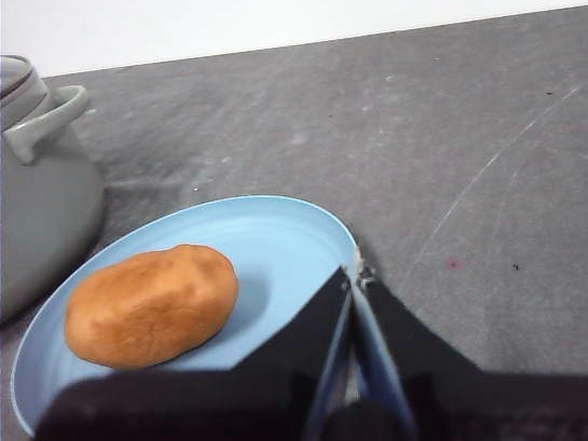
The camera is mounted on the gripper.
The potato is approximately 6.2cm in width.
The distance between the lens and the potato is 24.9cm.
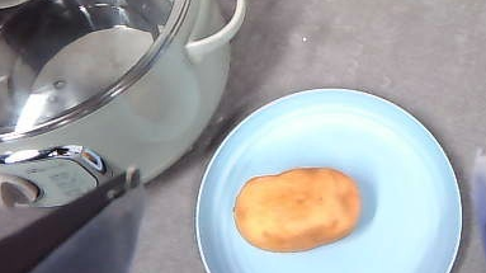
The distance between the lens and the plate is 46.2cm.
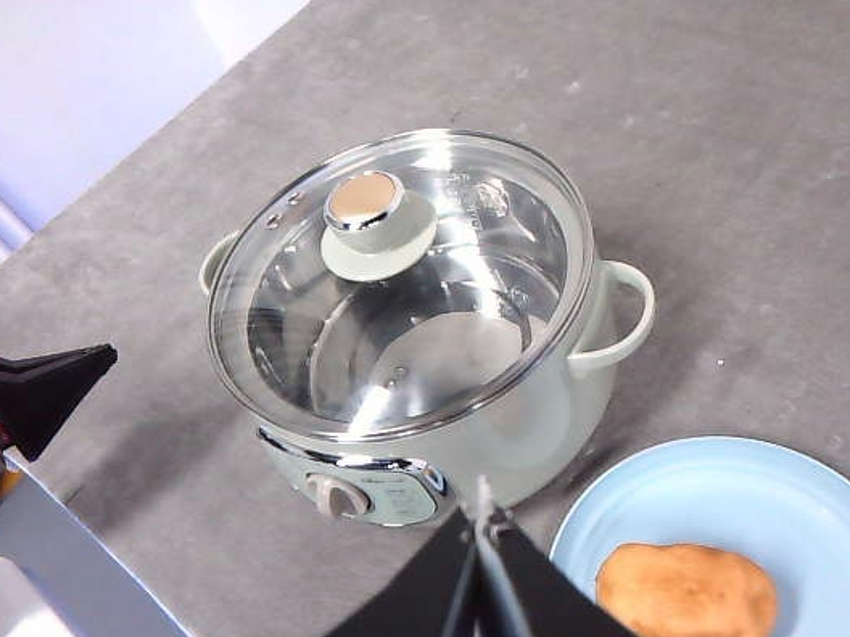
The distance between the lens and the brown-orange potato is 37.3cm.
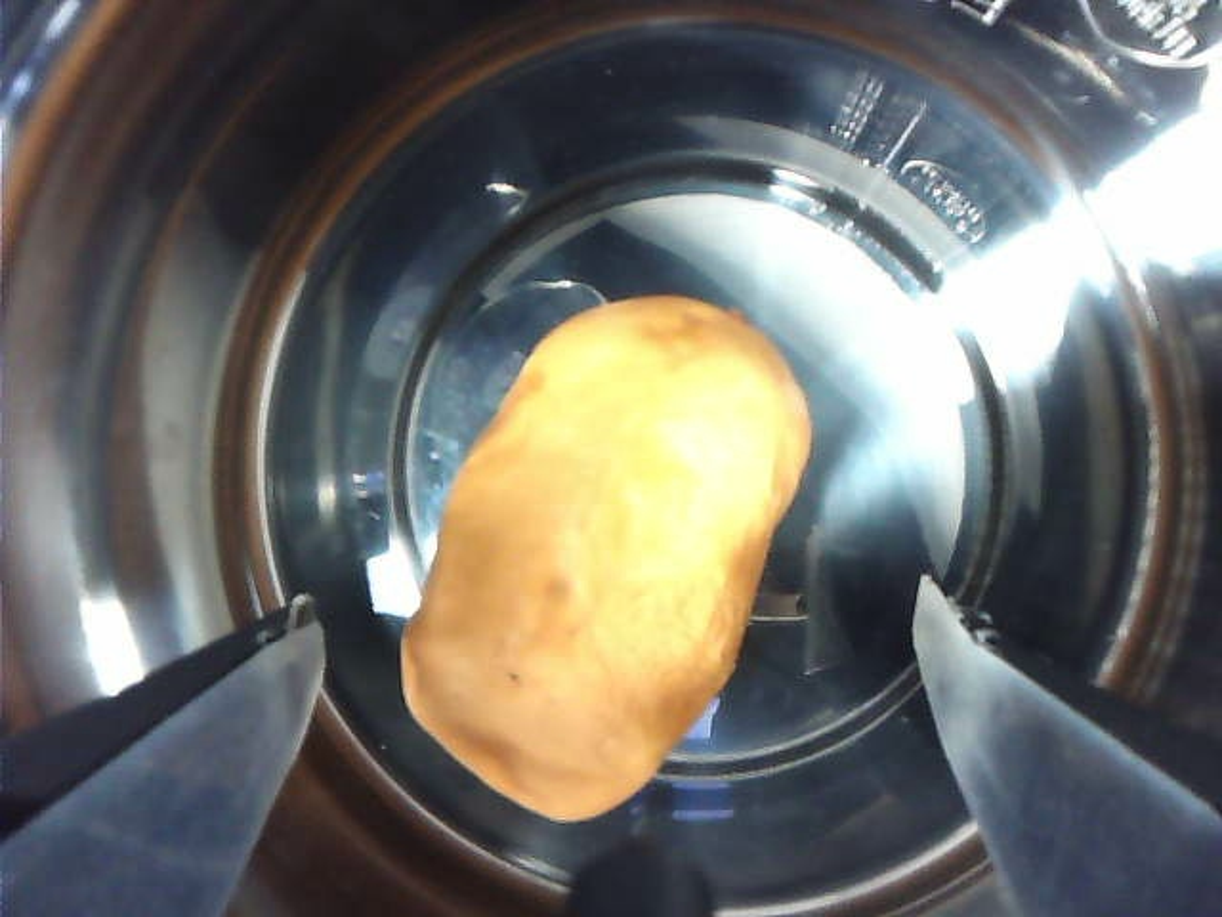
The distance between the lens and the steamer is 16.3cm.
